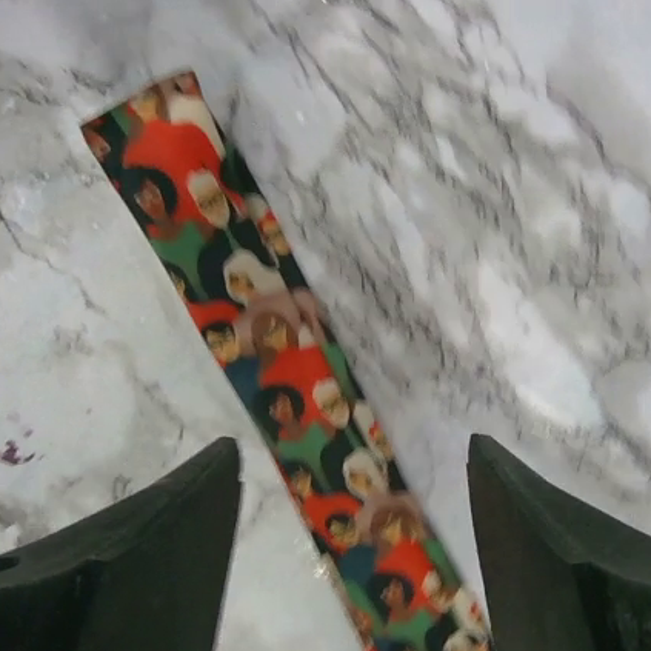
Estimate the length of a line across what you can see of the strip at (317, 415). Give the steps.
Real size ≈ 3.9 cm
Opposite edges: (268, 442), (362, 392)
Apparent size = √((362 - 268)² + (442 - 392)²) = 106 px
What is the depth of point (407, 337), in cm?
22.5
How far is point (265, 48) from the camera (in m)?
0.21
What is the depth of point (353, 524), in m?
0.23
